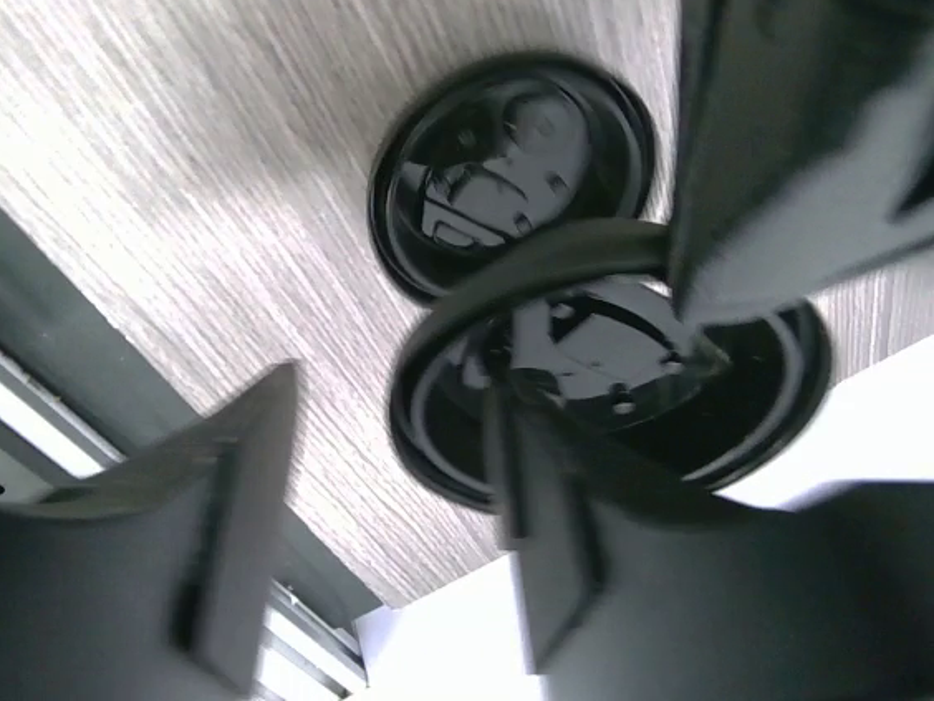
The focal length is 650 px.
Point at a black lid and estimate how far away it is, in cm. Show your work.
Position in the image: (524, 145)
Opposite edges: (370, 217), (642, 104)
Apparent size = √((642 − 370)² + (217 − 104)²) = 295 px
True size ≈ 9.3 cm
Distance from the camera = focal length × true size ÷ apparent size = 650 × 9.3 ÷ 295 = 20.5 cm
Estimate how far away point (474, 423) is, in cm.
15.9
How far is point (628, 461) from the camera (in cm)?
9.0
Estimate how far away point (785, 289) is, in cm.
9.6
